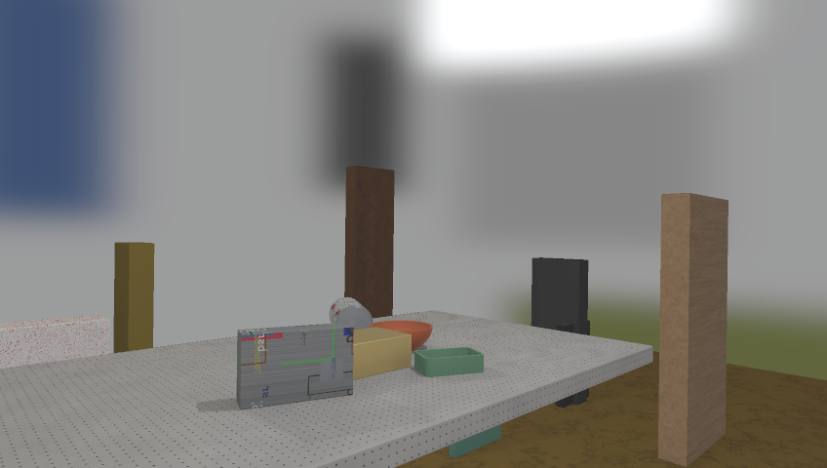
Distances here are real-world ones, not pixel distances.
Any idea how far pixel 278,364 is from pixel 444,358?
229 millimetres
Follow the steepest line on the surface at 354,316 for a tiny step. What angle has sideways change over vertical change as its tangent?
0°
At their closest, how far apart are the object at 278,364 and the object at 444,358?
115 millimetres
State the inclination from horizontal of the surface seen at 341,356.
90°
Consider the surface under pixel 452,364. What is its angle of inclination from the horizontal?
90°
